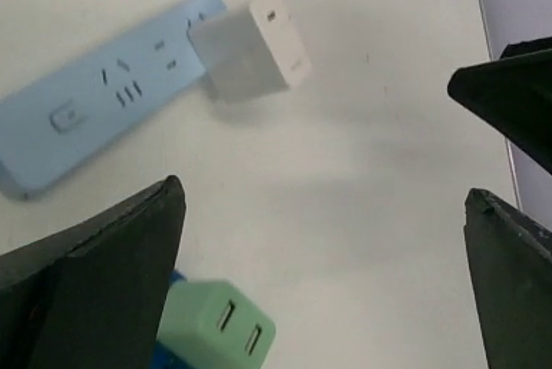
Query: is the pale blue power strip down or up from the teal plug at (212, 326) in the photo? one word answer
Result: Up.
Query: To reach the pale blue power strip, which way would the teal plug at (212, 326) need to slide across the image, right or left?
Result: Left.
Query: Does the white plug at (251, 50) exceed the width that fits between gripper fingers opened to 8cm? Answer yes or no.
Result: No.
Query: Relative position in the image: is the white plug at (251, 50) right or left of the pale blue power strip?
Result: Right.
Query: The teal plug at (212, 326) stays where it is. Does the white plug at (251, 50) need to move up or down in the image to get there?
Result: Down.
